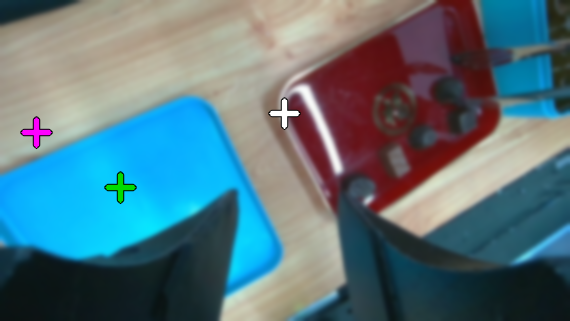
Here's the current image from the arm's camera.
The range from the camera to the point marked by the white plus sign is 27.3 centimeters.
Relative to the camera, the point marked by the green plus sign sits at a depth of 24.4 centimeters.
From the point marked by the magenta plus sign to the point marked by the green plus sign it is 7.2 centimeters.
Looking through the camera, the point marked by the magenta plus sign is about 22.1 centimeters away.
